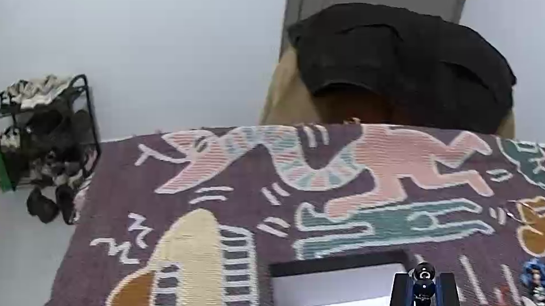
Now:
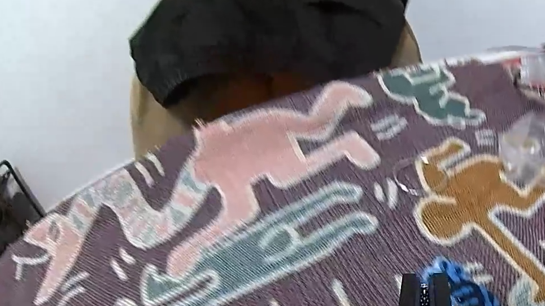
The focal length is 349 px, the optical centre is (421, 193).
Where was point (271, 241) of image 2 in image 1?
[417, 218]
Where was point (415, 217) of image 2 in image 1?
[517, 234]
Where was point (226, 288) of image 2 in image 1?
[379, 237]
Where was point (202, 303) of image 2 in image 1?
[358, 241]
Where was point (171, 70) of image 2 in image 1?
[328, 70]
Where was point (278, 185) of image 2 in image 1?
[420, 186]
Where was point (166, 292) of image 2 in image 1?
[322, 225]
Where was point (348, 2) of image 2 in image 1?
[477, 73]
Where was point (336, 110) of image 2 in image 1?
[466, 151]
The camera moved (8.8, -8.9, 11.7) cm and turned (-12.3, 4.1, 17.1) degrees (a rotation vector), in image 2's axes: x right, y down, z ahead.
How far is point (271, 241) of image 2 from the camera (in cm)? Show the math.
In image 1: (417, 218)
Lens distortion: too large to triangulate
Depth ≈ 26.9 cm
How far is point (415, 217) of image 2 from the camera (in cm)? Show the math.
In image 1: (517, 234)
Lens distortion: small
Corrected for the turn = (517, 234) rotated by (12.3, -4.1, -17.1) degrees = (488, 134)
Disparity in y = 134 − 217 = -83 px
Pixels from centre = 134 − 193 = -59 px
Depth = (focal length × move down − pixels from centre × move ahead) ÷ disparity = (349 × (-8.9) − (-59) × 11.7) ÷ (-83) = (-3106.1 − (-690.3)) ÷ (-83) = -2415.8 ÷ (-83) = 29.1 cm
